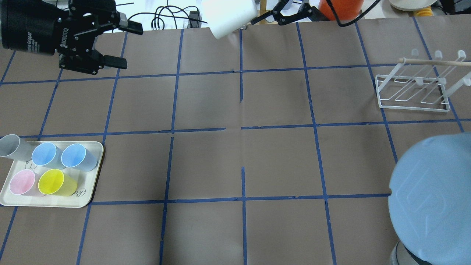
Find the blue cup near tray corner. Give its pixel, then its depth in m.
(75, 155), 0.831 m
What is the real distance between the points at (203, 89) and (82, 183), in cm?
51.2
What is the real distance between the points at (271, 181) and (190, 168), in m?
0.264
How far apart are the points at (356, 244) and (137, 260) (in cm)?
61.8
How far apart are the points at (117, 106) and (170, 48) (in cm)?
31.6
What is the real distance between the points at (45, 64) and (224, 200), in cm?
92.7
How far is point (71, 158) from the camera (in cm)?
81.8
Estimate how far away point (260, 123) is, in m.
0.890
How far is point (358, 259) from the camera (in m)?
0.702
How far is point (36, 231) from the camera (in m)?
0.778
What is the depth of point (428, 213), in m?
0.221
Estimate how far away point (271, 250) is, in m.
0.718
